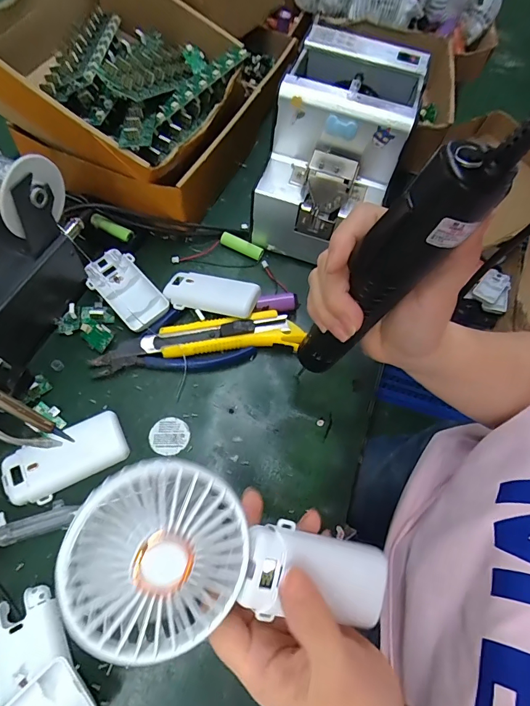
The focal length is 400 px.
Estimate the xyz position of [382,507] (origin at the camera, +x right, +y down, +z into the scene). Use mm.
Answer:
(129, 169, 440)

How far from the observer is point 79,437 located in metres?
0.332

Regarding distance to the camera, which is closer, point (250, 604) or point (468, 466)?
point (250, 604)

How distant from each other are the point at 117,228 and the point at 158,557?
351mm

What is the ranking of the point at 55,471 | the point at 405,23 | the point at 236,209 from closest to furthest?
the point at 55,471 < the point at 236,209 < the point at 405,23

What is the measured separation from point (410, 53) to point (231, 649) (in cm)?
50.7

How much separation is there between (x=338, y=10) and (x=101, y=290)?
1.833 ft

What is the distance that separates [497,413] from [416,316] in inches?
6.89

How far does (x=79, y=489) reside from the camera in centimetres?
32.3

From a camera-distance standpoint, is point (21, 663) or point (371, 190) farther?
point (371, 190)

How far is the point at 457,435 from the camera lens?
0.450 m

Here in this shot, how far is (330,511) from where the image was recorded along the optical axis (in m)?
0.328

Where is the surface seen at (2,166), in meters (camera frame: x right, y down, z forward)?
(-0.203, -0.144, 0.310)

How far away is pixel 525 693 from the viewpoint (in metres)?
0.207

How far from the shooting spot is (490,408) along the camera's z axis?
0.358 meters

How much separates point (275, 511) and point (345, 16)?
68.3 cm

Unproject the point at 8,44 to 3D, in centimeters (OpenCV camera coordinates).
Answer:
(-25.0, -30.1, 39.1)

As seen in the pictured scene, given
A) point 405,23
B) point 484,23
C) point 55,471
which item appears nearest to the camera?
point 55,471

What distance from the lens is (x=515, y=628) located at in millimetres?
228

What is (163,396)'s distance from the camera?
36.3 centimetres

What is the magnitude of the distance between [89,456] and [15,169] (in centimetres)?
22.5

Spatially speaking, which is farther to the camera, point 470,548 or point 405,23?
point 405,23

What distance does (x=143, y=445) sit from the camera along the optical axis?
341 millimetres
